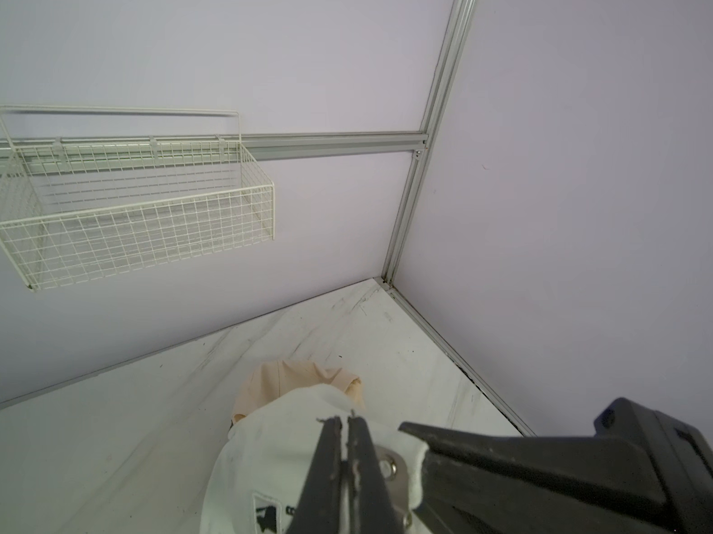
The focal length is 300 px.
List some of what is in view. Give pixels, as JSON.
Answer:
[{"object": "beige cloth", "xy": [295, 383]}, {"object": "metal buckle", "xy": [391, 467]}]

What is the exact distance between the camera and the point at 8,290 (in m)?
0.426

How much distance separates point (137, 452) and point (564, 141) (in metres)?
0.846

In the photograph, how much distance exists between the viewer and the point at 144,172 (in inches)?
17.06

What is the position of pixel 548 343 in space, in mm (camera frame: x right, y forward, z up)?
(382, 620, -143)

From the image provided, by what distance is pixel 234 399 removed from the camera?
56.8 cm

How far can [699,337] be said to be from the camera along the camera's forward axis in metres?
0.446

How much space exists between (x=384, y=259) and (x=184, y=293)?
543 mm

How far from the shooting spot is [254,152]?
50.7 centimetres

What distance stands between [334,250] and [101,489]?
0.581 m

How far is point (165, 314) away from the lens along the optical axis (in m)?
0.599

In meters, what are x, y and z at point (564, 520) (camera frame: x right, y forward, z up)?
(0.059, 0.089, -0.068)

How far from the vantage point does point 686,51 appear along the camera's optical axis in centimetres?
39.5

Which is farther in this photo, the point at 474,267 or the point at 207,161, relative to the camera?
the point at 474,267

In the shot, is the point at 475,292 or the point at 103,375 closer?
the point at 103,375

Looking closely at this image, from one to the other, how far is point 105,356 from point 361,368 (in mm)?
506

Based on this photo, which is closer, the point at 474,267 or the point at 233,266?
the point at 233,266

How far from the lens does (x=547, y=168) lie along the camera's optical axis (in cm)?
55.1
